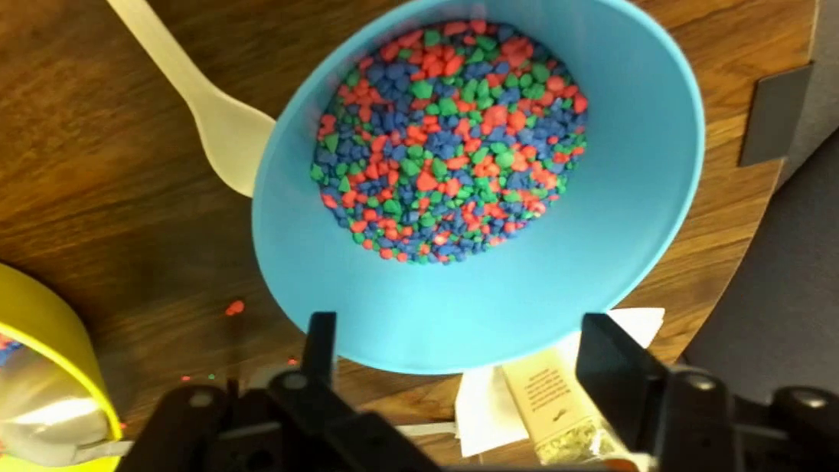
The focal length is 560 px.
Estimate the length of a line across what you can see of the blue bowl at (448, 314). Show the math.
Physical size ≈ 17.0 cm
Opposite edges: (253, 187), (696, 187)
Size in pixels = 696 − 253 = 443 px
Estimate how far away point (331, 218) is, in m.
0.276
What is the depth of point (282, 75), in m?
0.238
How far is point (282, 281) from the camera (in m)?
0.233
